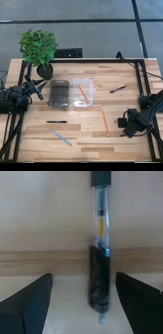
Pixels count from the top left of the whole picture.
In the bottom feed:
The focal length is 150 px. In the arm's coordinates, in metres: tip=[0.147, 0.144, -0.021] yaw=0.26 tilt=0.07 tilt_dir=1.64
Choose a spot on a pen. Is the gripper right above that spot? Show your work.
Pen: at (99, 261)
Going straight down, the gripper lands at: (84, 278)
Gap right in the image ≈ 0.009 m
Gap up in the image ≈ 0.016 m
Image right, in the arm's axes = (cos(yaw), sin(yaw)) = (cos(0.26), sin(0.26)) = (0.966, 0.257)
Image up, in the arm's axes = (-sin(yaw), cos(yaw)) = (-0.257, 0.966)
Move = gap right × image right + gap up × image up = 0.009 × (0.966, 0.257) + 0.016 × (-0.257, 0.966) = (0.005, 0.018) m
Target = tip + move = (0.147, 0.144) + (0.005, 0.018) = (0.152, 0.162) m
Distance to move = √(0.005² + 0.018²) = 0.019 m
Lined up (within 0.02 m)? 0.019 < 0.02, so yes
